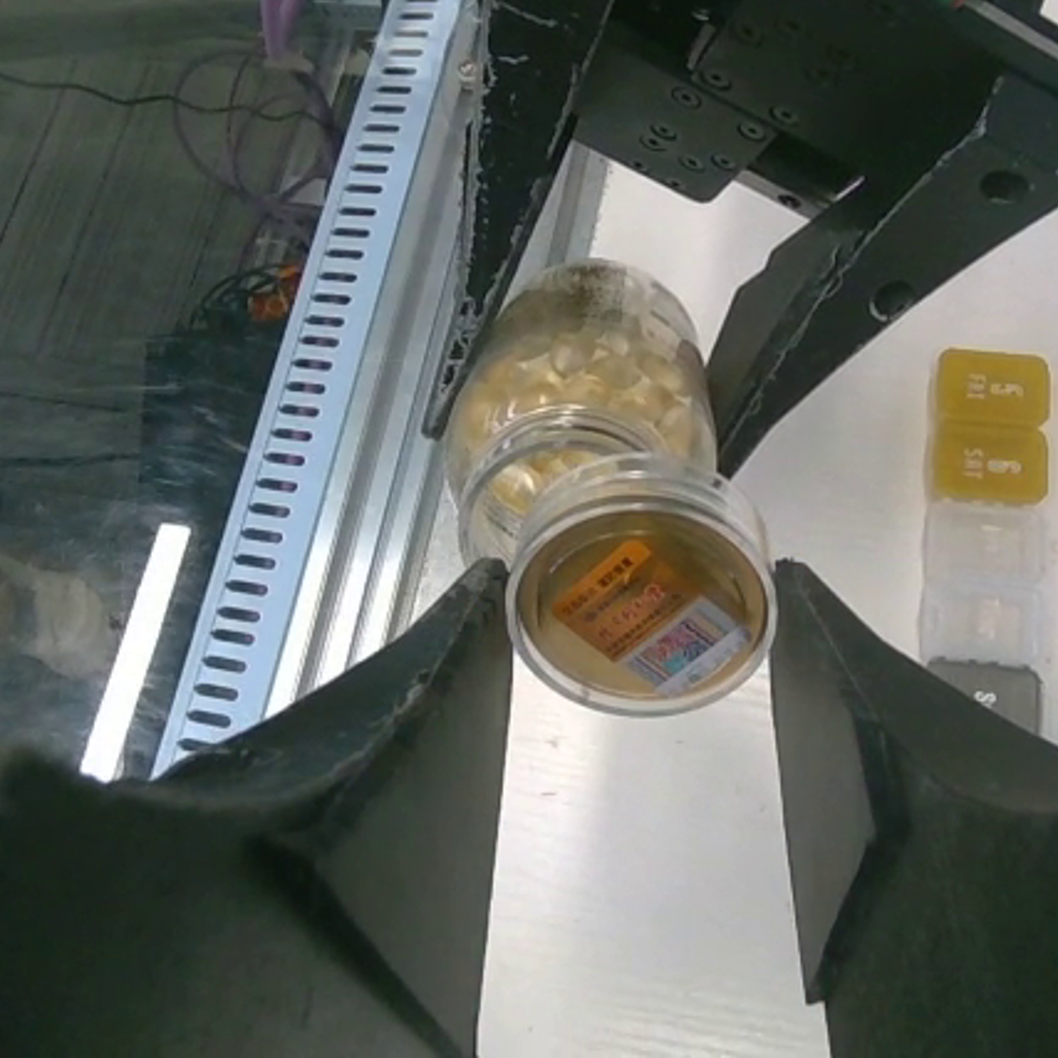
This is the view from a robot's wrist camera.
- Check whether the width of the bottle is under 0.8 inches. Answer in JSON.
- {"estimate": false}
